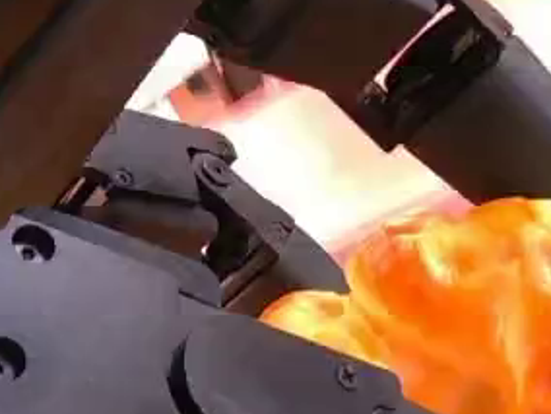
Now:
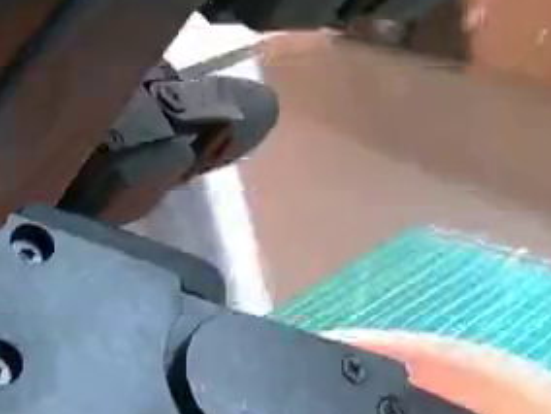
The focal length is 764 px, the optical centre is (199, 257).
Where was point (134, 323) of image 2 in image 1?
moved
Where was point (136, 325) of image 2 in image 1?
moved
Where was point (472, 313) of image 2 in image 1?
hidden
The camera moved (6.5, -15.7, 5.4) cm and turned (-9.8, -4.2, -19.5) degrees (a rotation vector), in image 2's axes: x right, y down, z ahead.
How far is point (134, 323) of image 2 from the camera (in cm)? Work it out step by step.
Same point in image 1: it moved, so can't triangulate
Depth ≈ 7.8 cm
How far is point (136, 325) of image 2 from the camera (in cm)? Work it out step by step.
Same point in image 1: it moved, so can't triangulate
Depth ≈ 7.8 cm
